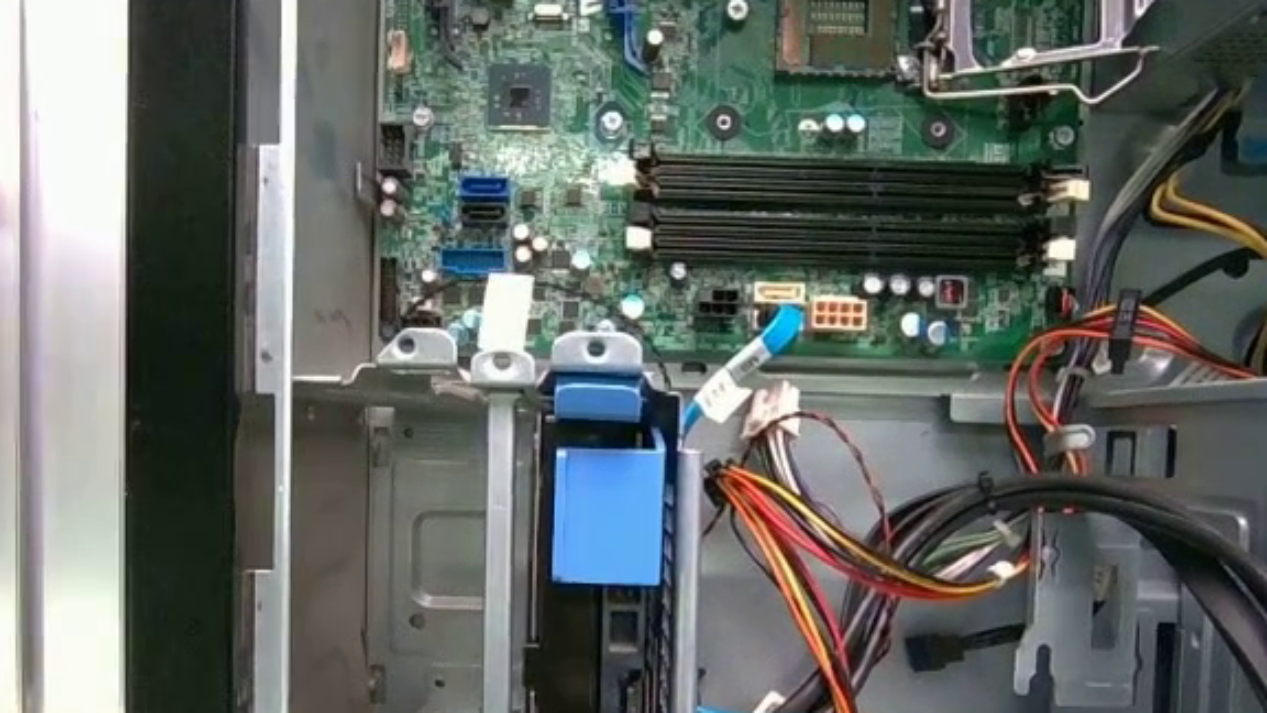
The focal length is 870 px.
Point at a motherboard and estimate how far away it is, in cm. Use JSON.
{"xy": [680, 128], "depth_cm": 30.6}
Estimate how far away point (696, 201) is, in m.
0.301
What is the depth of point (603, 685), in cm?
17.5
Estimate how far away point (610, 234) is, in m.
0.307
